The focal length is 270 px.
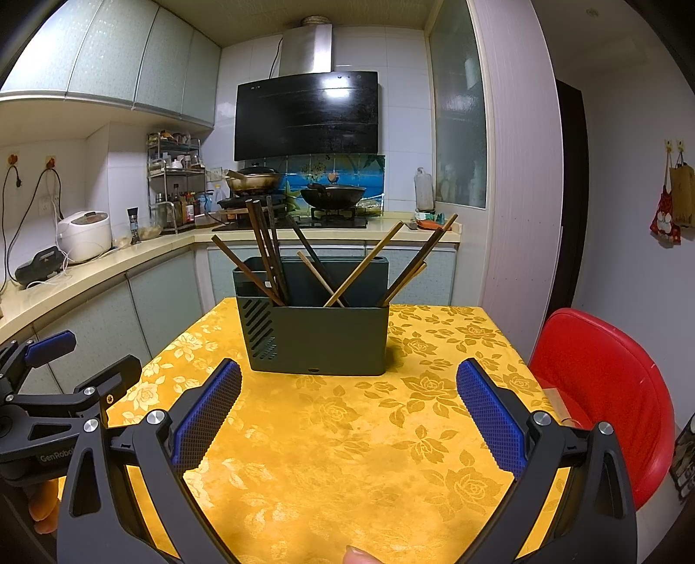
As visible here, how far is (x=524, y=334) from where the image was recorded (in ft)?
2.775

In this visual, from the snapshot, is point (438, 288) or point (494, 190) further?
point (438, 288)

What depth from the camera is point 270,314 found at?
1.150 feet

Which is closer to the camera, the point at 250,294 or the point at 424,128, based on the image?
the point at 250,294

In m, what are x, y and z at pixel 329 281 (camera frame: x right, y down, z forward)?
(-0.024, -0.009, 0.373)

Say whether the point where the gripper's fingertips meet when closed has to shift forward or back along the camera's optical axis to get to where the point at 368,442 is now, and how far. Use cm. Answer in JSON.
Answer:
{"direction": "forward", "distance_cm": 13.6}

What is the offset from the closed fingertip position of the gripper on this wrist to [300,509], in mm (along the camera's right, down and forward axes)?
(-44, 170, 53)

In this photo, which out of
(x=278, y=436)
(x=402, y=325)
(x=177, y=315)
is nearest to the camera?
(x=278, y=436)

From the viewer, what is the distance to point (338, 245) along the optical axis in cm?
107.1

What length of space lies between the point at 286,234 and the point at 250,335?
76.6 cm

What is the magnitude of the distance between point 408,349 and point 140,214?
1.461 m

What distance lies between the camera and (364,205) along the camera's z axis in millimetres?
1531

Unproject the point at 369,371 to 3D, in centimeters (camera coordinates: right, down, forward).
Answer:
(3.4, 12.3, 38.1)

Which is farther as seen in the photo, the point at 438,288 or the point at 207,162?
the point at 207,162

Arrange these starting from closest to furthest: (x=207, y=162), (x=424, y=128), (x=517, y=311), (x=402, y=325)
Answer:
(x=402, y=325)
(x=517, y=311)
(x=424, y=128)
(x=207, y=162)

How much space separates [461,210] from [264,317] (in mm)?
938

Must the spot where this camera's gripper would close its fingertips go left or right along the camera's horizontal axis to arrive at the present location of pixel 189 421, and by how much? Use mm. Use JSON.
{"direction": "left", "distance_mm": 47}

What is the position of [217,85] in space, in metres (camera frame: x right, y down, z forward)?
(-0.882, -1.381, 1.271)

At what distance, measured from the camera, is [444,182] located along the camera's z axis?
4.117 feet

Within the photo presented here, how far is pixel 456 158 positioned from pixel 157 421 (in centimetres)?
127.1

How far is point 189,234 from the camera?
1091 millimetres

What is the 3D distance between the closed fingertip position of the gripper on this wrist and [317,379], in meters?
0.269

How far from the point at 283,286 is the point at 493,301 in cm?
75.2

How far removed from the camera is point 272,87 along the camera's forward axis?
1183 millimetres

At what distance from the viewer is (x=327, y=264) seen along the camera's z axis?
367mm

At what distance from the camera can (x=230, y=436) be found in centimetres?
26.0

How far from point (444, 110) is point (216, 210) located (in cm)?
142.8
